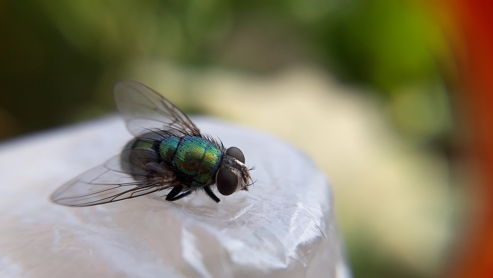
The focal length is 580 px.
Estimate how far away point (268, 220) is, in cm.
2.9
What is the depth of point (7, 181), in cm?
3.9
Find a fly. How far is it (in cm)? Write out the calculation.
Pixel: (158, 156)
Endpoints: (51, 195), (239, 150)
Apparent size = sqrt((239 - 51)^2 + (195 - 150)^2) = 193 px
Real size: about 1.1 cm
Depth = focal length * real size / apparent size = 580 * 1.1 / 193 = 3.3 cm
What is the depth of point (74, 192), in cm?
3.1
